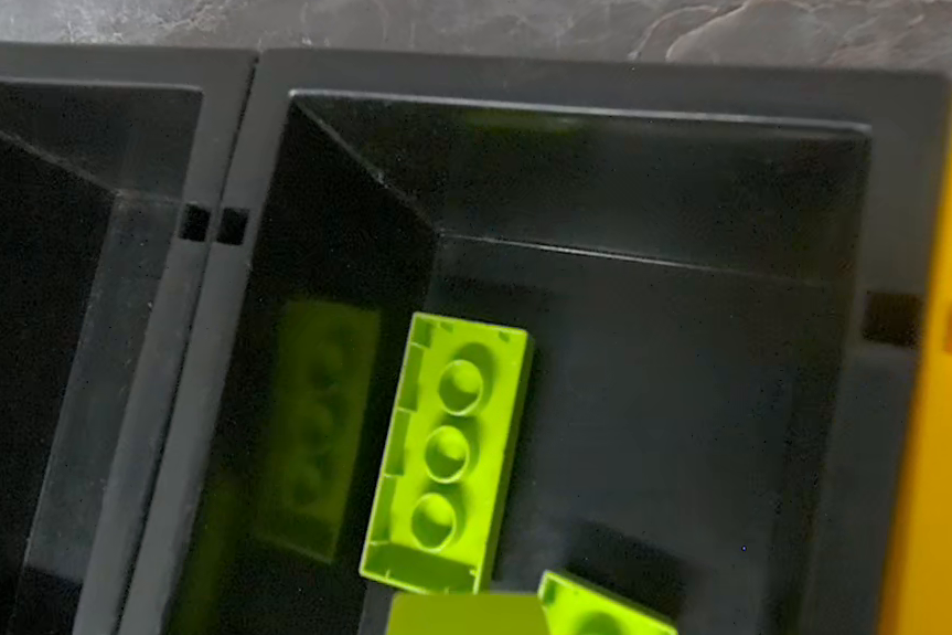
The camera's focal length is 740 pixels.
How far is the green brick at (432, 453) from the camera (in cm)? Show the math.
Real size ≈ 3.2 cm
Edges: (387, 444), (509, 469)
Size in pixels = √((509 − 387)² + (469 − 444)²) = 125 px
Distance = focal length × real size ÷ size in pixels = 740 × 3.2 ÷ 125 = 18.9 cm
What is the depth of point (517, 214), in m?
0.179
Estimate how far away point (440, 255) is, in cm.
20.8
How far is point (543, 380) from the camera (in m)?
0.193
